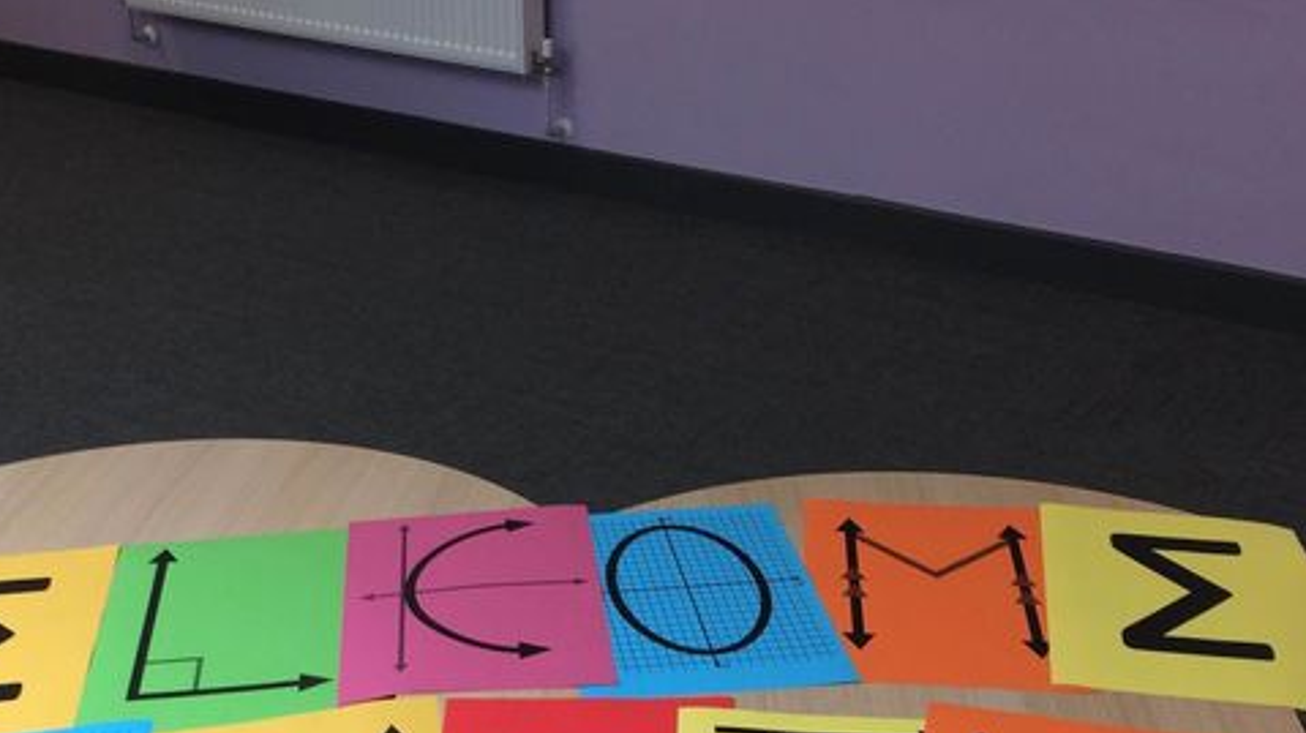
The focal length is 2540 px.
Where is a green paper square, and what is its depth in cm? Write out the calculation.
Location: (219, 630)
Endpoints: (88, 671), (342, 592)
Apparent size = sqrt((342 - 88)^2 + (671 - 592)^2) = 266 px
Real size: about 20.0 cm
Depth = focal length * real size / apparent size = 2540 * 20.0 / 266 = 191.0 cm
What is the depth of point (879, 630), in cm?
189.6
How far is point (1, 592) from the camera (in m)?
1.96
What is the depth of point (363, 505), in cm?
207.1
